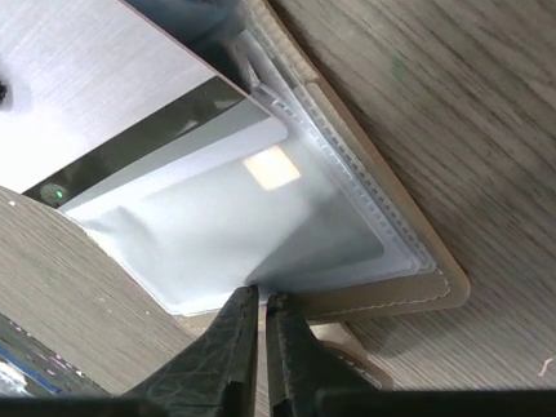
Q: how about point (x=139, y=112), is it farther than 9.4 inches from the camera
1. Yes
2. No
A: 2.
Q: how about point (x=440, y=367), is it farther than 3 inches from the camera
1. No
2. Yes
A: 2.
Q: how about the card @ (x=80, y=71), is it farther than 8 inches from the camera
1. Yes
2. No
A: 2.
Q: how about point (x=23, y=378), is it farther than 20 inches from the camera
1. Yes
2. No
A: 2.
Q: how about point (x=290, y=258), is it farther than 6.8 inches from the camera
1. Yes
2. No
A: 2.
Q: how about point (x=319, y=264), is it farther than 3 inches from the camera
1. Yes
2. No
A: 1.
